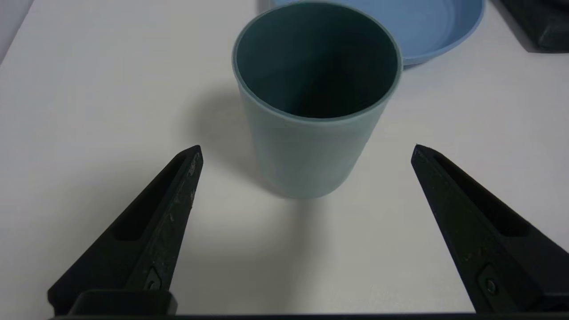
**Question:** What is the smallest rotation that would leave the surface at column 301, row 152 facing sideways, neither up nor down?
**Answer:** 4 degrees.

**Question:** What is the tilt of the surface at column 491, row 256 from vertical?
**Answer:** 0 degrees.

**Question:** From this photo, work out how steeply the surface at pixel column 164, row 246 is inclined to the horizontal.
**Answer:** 90 degrees.

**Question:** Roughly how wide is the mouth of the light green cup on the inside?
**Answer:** 3 inches.

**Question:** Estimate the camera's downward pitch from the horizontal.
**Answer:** 62 degrees.

